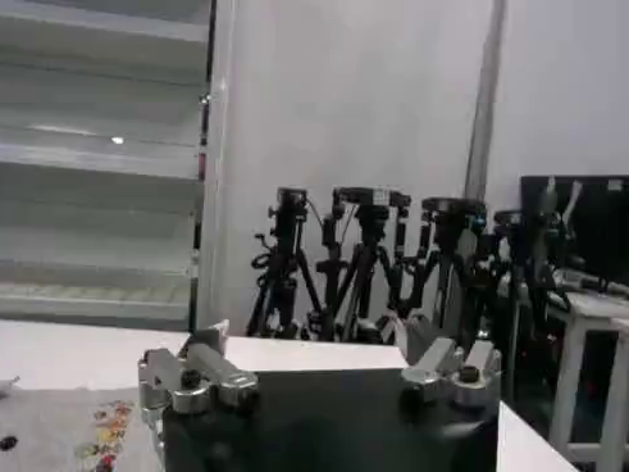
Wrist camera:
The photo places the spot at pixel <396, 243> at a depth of 1.46 meters.
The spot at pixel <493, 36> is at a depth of 1.81 meters.
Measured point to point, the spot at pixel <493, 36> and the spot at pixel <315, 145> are 0.90 meters apart.
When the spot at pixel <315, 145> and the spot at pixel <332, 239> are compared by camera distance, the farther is the spot at pixel <315, 145>.
